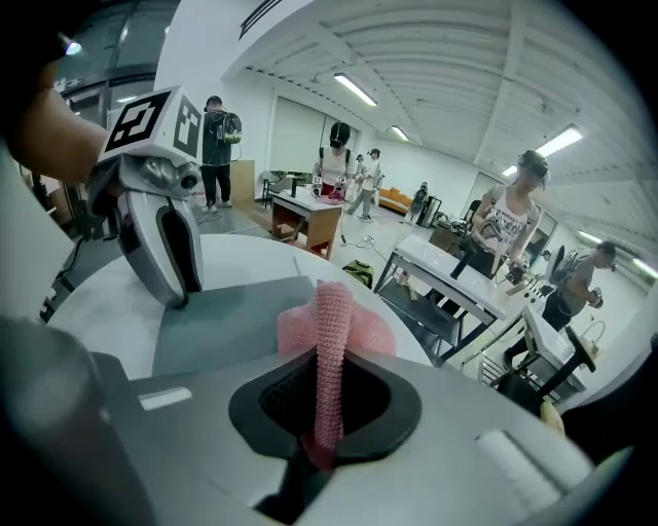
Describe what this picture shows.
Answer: A fisheye view over a white table shows a gripper with a soft textured item, a hand-held device with square markers to the left, and people working at desks in a bright room.
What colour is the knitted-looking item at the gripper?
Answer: It is pink.
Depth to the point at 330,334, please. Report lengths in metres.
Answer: ~0.09 metres
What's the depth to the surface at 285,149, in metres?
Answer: ~3.30 metres
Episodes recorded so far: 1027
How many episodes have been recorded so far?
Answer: 1027 episodes have been recorded so far.
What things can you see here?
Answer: There is a gripper holding something pink, a white round table, a device with black and white markers, several desks, and people standing around a room.
